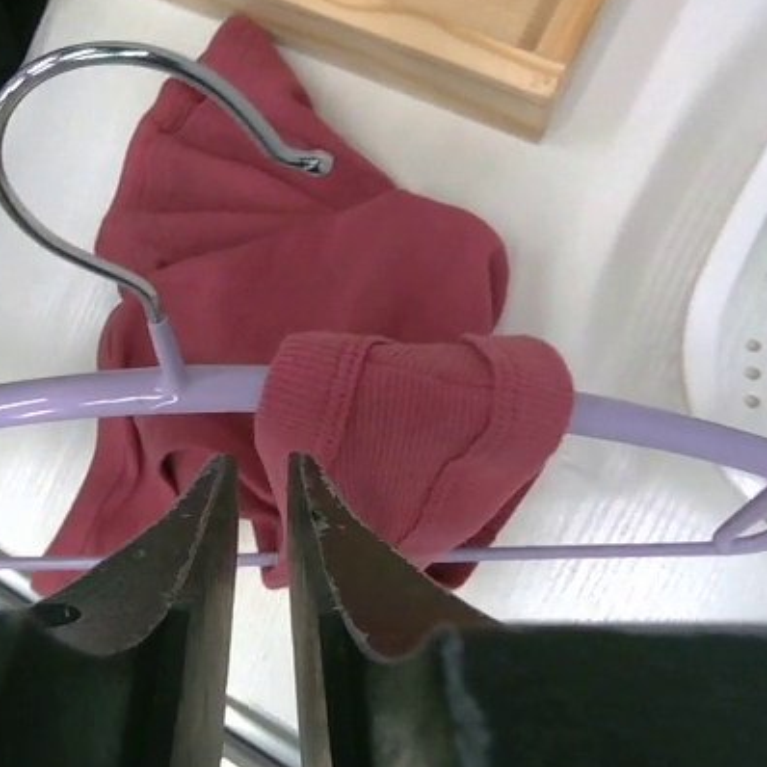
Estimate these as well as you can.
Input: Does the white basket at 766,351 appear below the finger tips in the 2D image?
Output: No.
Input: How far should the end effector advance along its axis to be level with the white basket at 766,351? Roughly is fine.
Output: Approximately 0.13 m.
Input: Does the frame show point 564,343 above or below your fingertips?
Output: Point 564,343 appears above the fingertips in the frame.
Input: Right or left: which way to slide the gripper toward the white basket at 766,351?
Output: It's right for the white basket at 766,351.
